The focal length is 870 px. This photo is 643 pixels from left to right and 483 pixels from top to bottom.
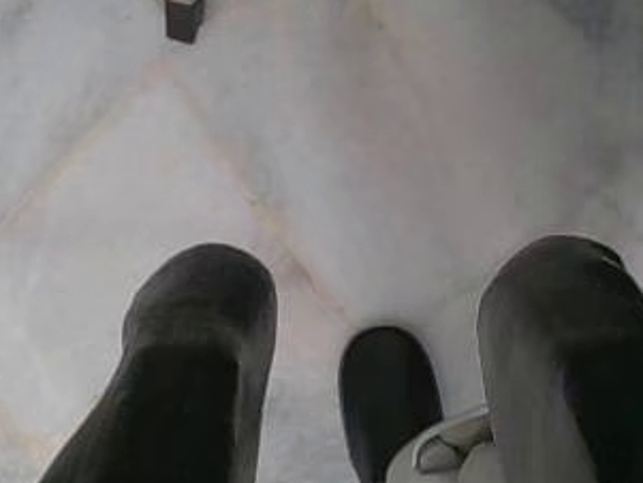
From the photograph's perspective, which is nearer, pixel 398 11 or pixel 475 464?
pixel 475 464

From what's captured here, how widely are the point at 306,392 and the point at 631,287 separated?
532 mm

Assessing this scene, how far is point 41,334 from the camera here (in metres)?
0.619

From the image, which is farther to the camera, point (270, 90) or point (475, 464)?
point (270, 90)

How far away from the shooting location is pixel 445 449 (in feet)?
1.014

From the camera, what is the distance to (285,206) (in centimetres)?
61.8

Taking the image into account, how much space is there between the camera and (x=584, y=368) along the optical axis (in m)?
0.077

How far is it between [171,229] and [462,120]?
220 mm

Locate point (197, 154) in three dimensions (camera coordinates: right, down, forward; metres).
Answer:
(-0.089, -0.061, 0.621)

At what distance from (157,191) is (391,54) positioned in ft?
0.634

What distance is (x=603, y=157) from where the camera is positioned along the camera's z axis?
2.023ft

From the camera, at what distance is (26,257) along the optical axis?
0.622 meters

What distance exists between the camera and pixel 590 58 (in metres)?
0.620

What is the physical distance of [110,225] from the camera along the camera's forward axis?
620mm

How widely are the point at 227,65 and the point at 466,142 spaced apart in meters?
0.178

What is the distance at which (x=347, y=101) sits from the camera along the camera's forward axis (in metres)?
0.620

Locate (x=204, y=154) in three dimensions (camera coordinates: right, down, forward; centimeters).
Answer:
(-8.4, -6.1, 62.0)

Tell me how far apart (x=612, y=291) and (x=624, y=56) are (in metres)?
0.578

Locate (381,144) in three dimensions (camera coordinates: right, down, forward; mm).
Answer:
(41, -68, 618)

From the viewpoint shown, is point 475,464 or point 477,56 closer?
point 475,464

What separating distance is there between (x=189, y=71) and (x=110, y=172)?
91 millimetres
